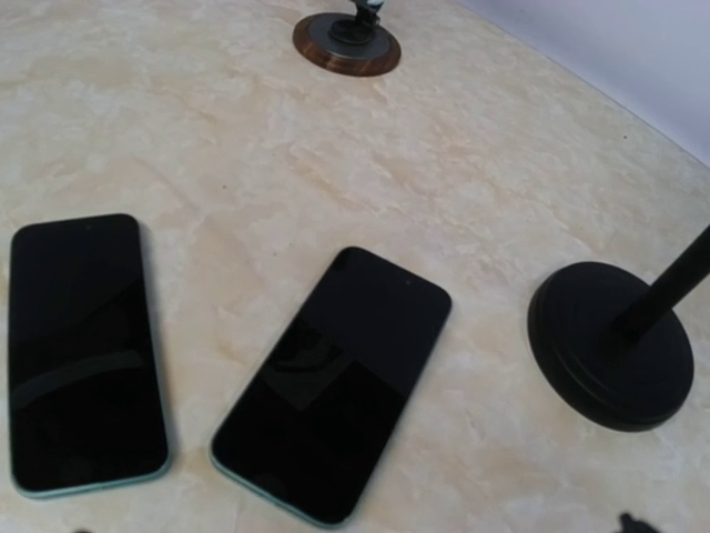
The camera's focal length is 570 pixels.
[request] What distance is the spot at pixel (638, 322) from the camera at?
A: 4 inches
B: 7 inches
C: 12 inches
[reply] C: 12 inches
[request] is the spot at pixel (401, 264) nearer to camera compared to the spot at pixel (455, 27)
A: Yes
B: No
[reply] A: Yes
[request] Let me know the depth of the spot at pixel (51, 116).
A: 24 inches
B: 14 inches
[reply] B: 14 inches
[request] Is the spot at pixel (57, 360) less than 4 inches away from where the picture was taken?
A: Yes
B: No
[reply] B: No
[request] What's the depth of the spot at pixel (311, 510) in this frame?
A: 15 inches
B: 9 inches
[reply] B: 9 inches
